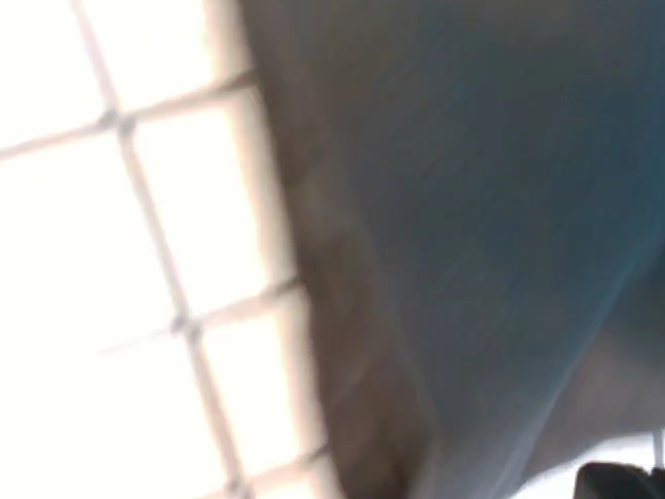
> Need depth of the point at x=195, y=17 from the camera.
0.141 metres.
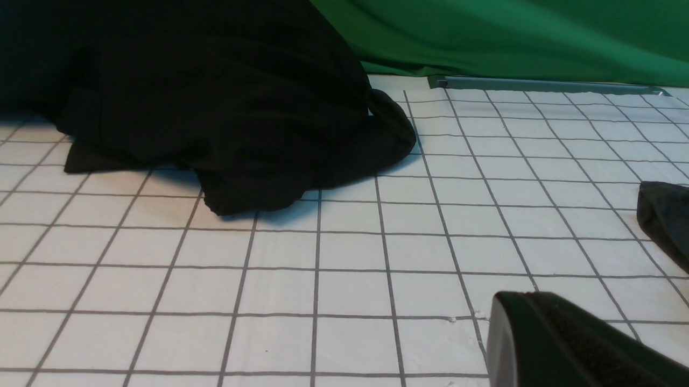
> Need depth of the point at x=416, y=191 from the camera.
0.409 metres.
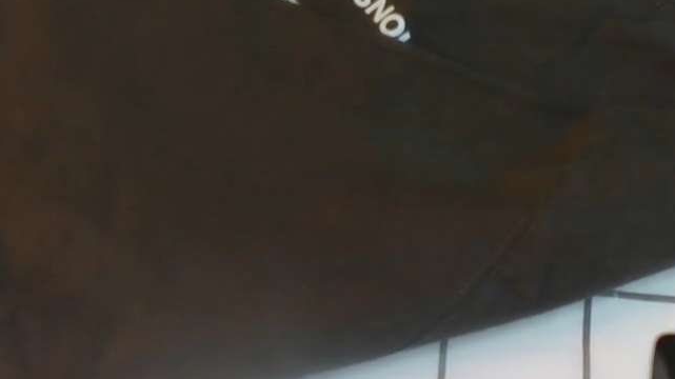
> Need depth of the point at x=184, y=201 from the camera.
0.334 metres.
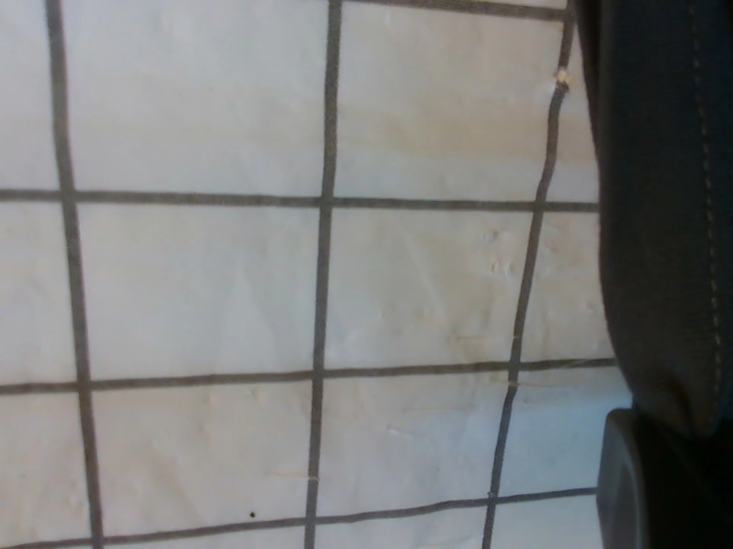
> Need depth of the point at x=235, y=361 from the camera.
0.152 metres.
